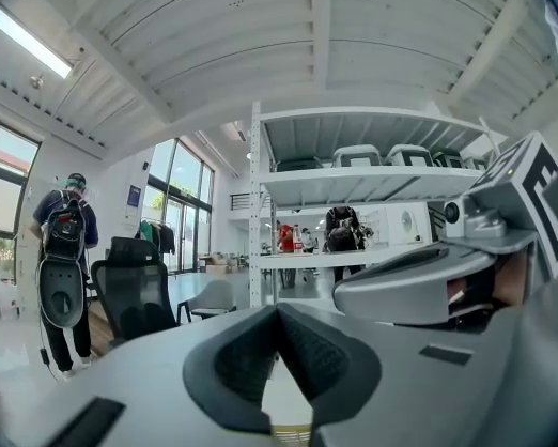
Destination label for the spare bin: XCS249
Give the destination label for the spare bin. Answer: XCS249
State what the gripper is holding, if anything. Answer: Nothing
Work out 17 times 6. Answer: 102
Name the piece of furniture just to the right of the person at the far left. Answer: It is a black office chair.
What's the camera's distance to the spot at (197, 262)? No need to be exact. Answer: 5.4 metres
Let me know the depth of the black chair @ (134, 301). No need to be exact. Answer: 0.7 metres
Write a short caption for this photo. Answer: Wide-angle view of a bright workshop
